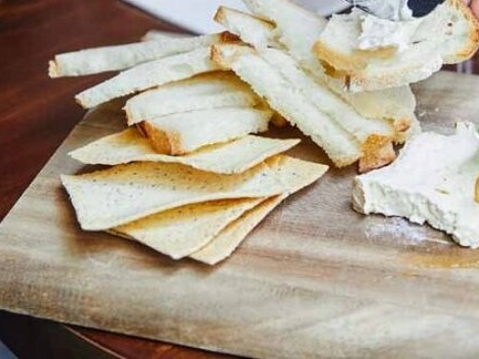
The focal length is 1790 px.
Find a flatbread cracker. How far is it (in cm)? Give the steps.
Pixel: (176, 188)
Endpoints: (72, 199), (326, 168)
Apparent size = sqrt((326 - 72)^2 + (199 - 168)^2) = 256 px
Real size: about 11.7 cm
Distance from the camera = focal length * real size / apparent size = 1790 * 11.7 / 256 = 81.8 cm
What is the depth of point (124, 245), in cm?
79.5
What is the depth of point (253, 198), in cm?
80.4
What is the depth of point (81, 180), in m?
0.825
